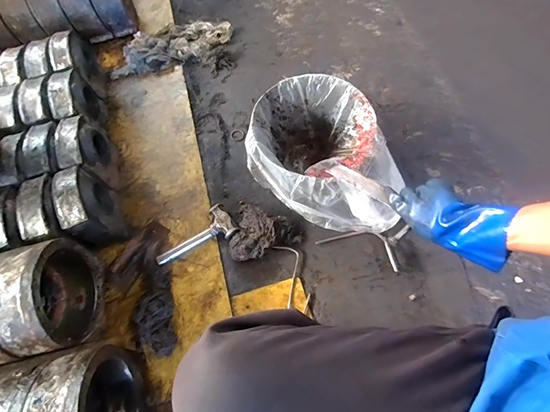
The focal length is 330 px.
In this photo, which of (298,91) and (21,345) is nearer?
(21,345)

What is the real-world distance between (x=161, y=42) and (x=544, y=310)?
128.4 centimetres

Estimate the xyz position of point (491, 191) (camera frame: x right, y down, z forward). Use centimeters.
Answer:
(55.9, -3.8, 85.2)

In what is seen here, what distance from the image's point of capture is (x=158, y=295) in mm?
767

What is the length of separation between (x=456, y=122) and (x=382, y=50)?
0.34 m

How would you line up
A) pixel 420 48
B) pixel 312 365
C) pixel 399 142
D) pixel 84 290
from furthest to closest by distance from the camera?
pixel 420 48 → pixel 399 142 → pixel 84 290 → pixel 312 365

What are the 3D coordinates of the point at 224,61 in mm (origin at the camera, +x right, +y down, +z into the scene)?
(-167, -481, 1094)

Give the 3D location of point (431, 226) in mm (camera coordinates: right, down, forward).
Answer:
(257, 33, 541)

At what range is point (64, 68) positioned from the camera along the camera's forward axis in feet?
2.96

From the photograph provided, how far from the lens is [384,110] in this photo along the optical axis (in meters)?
0.98

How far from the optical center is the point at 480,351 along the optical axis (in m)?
0.36

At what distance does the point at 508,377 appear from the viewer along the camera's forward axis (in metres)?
0.31

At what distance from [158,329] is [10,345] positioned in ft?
0.86

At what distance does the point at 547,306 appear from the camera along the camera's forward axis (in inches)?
28.47

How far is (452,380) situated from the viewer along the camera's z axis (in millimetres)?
327

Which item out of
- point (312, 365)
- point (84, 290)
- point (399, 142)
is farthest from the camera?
point (399, 142)

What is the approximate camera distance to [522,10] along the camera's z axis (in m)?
1.08

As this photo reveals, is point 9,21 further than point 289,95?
Yes

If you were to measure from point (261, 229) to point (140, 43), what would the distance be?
767mm

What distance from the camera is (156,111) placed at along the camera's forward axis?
1.04 meters

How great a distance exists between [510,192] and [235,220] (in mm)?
709

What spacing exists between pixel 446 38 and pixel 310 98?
31.74 inches

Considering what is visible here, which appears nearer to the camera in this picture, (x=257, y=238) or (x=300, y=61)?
(x=257, y=238)
